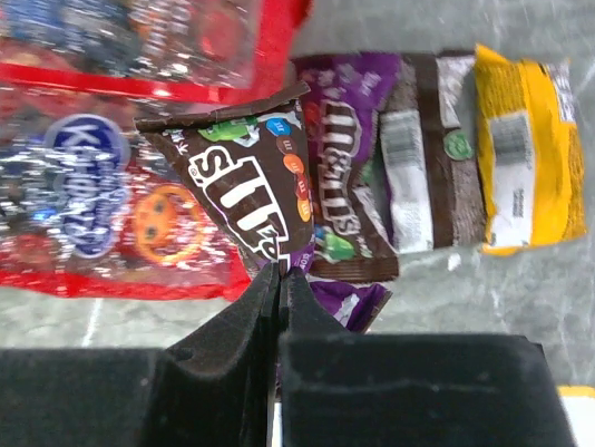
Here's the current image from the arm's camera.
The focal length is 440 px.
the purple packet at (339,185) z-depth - 22.9 centimeters.
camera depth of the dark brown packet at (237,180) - 13.9 centimeters.
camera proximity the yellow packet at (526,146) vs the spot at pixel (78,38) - The spot at pixel (78,38).
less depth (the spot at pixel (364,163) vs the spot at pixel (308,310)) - The spot at pixel (308,310).
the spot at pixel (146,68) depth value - 19.5 centimeters.
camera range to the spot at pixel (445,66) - 23.6 centimeters.
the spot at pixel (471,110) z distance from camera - 26.3 centimeters.
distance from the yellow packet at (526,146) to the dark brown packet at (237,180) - 18.4 centimeters.
